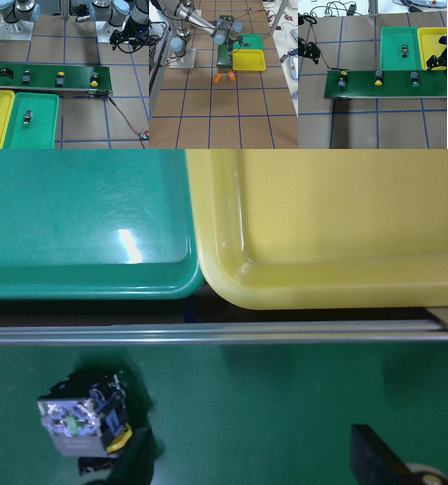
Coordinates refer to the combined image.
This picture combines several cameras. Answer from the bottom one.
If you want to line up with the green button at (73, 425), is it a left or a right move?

left

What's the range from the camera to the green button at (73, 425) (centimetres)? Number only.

20.2

